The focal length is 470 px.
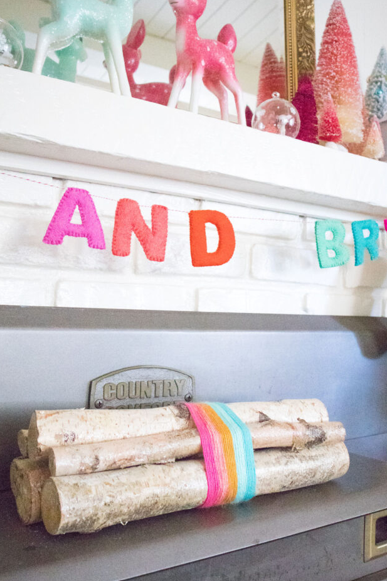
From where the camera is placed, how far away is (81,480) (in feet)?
1.60

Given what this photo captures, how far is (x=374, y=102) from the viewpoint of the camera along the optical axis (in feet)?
3.28

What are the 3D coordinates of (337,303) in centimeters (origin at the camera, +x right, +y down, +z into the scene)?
(33, 3, 106)

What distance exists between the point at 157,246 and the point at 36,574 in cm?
43

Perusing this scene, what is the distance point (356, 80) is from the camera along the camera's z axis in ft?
3.23

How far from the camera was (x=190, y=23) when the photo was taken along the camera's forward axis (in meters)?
0.79

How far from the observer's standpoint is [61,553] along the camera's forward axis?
0.46 m

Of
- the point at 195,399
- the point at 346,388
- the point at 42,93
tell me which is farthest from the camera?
the point at 346,388

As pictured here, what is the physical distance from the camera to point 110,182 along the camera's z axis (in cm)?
79

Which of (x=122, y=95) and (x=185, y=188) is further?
(x=185, y=188)

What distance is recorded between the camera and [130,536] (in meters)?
0.49

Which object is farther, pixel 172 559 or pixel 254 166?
pixel 254 166

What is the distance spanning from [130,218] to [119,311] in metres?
0.17

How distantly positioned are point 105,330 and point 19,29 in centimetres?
49

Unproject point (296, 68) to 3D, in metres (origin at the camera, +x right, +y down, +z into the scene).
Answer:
(0.23, -0.49, 1.01)

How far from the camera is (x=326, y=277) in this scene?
41.4 inches

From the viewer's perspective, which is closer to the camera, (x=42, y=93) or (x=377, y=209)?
(x=42, y=93)

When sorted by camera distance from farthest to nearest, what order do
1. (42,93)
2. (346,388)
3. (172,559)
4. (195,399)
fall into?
(346,388), (195,399), (42,93), (172,559)

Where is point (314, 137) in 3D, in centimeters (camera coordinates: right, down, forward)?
(25, -31, 95)

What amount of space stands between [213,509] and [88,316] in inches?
12.9

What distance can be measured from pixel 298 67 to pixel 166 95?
14.3 inches

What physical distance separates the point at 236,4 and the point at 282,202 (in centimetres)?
41

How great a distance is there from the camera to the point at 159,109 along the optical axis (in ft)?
2.31
